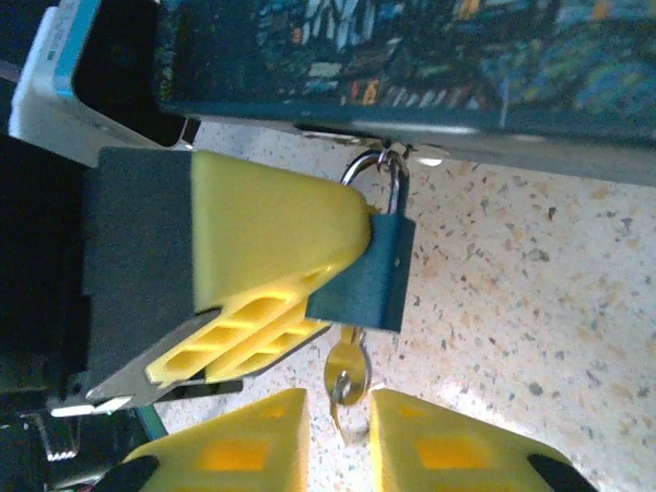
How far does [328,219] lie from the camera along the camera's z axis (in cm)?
8.8

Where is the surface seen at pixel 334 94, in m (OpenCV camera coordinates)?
(0.001, -0.025, 0.071)

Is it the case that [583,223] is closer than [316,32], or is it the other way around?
[316,32]

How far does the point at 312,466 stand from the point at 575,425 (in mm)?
121

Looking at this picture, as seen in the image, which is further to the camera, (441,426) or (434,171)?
(434,171)

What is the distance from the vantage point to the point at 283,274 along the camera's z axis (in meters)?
0.084

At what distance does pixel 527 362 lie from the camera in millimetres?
118

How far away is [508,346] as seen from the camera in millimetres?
122

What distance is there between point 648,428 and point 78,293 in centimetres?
14.2

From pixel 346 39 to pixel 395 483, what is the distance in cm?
6.9

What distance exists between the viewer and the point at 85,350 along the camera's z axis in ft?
0.354

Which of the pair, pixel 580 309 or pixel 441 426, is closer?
pixel 441 426

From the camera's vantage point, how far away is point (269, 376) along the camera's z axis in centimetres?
22.0

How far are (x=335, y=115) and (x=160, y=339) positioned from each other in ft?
0.179

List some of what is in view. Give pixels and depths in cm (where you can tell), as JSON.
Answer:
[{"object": "padlock", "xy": [364, 280], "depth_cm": 8.9}, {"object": "key", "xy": [348, 370]}]

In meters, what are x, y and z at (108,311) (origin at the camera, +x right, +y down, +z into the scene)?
(-0.048, 0.014, 0.093)

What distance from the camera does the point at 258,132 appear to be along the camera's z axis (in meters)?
0.233

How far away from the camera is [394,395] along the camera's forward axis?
8.5cm
